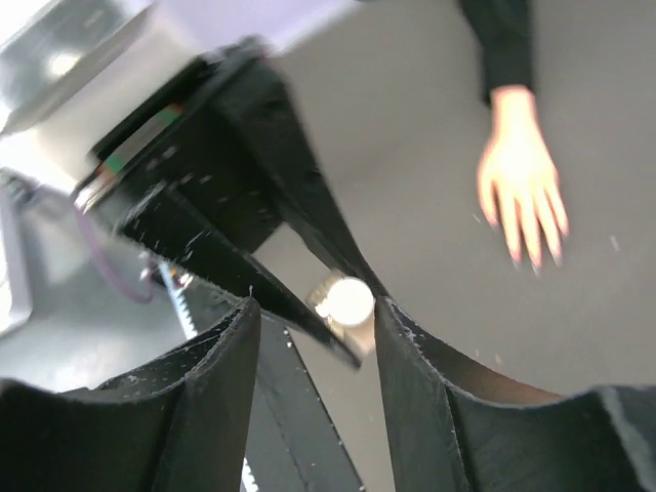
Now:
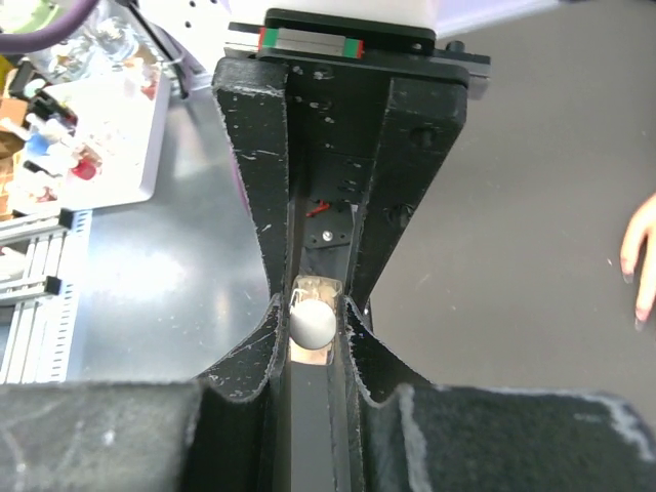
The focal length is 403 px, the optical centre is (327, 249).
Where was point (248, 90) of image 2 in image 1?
moved
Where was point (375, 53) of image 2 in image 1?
moved
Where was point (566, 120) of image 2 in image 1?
[400, 106]
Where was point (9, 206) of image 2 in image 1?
out of view
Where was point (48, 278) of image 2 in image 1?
out of view
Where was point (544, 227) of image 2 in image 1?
[415, 207]
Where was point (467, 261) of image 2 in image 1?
hidden
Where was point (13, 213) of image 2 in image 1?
out of view
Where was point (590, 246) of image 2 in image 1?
[458, 211]
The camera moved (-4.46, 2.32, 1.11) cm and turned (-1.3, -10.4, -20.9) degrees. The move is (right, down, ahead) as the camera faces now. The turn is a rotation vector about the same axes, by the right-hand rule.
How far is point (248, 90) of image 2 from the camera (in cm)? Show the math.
In image 1: it moved, so can't triangulate
Depth by eye ~ 10.7 cm
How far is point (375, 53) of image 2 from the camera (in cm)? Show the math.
In image 1: it moved, so can't triangulate
Depth by eye ~ 11.1 cm
